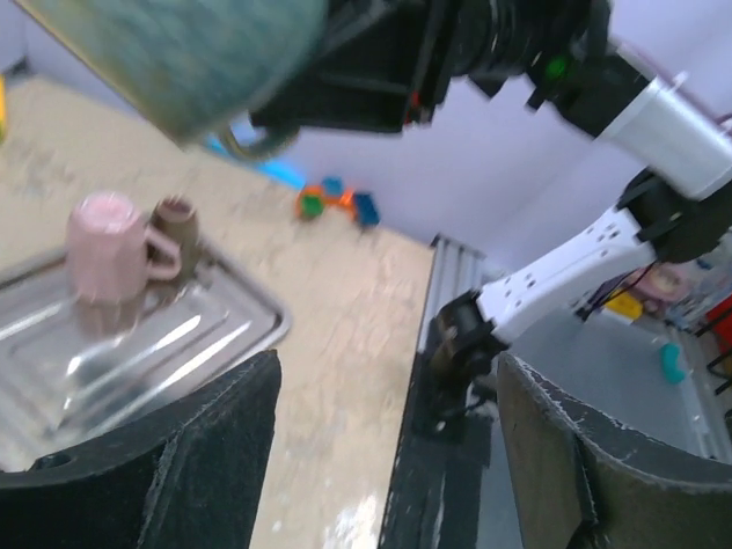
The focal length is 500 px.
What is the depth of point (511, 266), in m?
0.931
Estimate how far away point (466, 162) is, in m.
0.803
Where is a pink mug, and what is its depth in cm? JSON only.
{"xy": [111, 236], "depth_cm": 52.7}
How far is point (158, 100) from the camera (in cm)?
15.6
